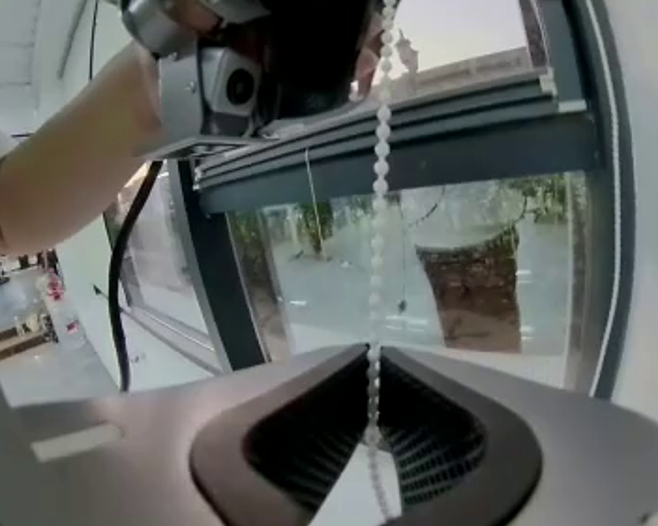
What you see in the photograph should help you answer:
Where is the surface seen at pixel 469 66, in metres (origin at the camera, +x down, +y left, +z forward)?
(-0.272, -0.190, 0.300)

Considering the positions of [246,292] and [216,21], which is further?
[246,292]

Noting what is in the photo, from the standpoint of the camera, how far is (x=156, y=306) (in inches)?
69.46

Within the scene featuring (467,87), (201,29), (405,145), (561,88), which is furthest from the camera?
(405,145)

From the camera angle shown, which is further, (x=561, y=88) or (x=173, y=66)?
(x=561, y=88)

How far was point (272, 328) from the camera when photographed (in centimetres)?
85.4

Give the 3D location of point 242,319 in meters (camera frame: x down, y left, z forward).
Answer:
(0.169, 0.256, 0.849)

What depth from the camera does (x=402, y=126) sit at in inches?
13.97

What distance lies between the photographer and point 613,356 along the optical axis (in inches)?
10.51

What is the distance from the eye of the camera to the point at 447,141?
33.2cm

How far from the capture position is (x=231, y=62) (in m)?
0.11

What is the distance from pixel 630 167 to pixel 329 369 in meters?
0.35

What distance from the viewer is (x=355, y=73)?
126 millimetres

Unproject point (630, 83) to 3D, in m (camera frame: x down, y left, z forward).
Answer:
(-0.175, -0.306, 0.150)

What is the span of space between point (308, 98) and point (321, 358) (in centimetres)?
12.9

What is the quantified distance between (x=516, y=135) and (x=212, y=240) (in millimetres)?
742

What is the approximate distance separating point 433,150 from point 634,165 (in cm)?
25.2

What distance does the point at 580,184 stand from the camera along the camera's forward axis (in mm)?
277

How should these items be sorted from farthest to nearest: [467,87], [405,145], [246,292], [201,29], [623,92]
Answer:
1. [246,292]
2. [405,145]
3. [467,87]
4. [623,92]
5. [201,29]

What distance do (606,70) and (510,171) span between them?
0.553 feet

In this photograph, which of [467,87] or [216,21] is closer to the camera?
[216,21]

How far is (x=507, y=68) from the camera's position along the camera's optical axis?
0.27 m

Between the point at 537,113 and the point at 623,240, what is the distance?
7.27 inches
